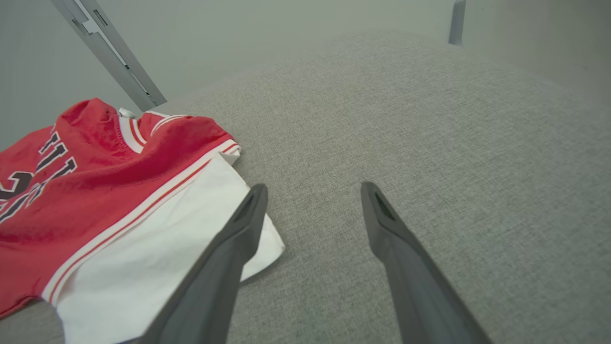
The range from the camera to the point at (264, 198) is 10.1 cm.
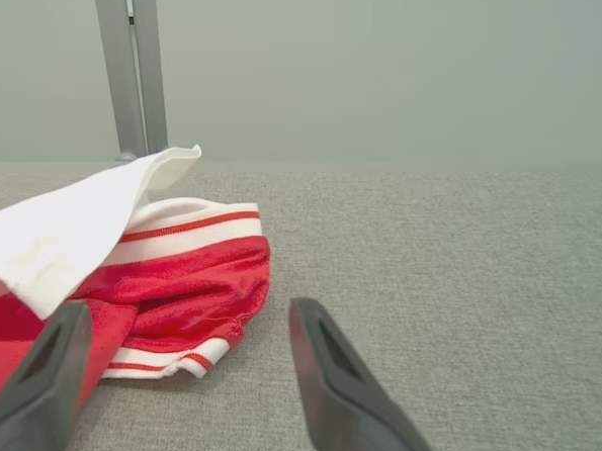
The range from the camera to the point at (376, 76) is 68.5 cm.
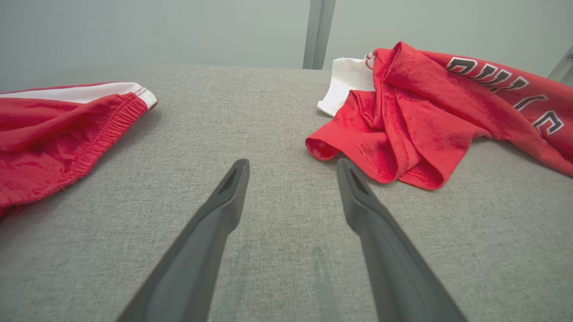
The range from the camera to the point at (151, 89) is 27.6 cm.
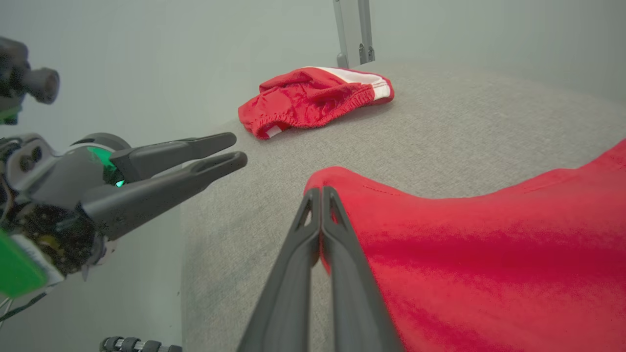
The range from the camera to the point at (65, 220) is 10.7 cm.
